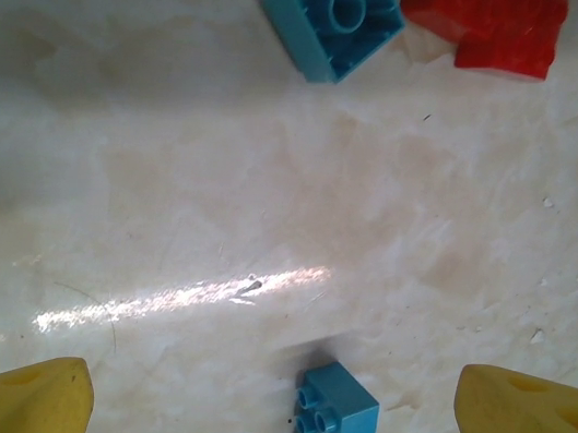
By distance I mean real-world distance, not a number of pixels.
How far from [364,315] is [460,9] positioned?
13.4 cm

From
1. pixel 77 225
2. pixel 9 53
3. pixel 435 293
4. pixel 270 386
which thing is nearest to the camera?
pixel 9 53

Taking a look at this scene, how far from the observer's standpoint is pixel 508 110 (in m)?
0.210

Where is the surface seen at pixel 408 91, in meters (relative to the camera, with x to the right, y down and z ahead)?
(0.049, -0.051, 0.179)

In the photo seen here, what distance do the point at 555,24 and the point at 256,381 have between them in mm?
195

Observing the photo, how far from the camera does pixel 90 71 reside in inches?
4.87

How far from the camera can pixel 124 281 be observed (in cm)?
14.7

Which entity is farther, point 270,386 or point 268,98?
point 270,386

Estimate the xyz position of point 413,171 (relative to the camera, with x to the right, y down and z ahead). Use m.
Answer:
(0.055, -0.020, 0.193)

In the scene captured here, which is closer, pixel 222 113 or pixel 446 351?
pixel 222 113

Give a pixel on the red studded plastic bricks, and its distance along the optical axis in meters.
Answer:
(486,10), 0.160 meters

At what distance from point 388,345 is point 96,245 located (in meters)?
0.151

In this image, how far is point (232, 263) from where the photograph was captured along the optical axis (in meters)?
0.164

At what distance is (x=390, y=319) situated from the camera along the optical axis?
215mm

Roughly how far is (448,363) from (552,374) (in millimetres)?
120

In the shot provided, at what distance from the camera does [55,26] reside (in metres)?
0.117

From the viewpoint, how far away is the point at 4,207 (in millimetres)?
123

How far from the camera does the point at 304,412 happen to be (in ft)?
0.659
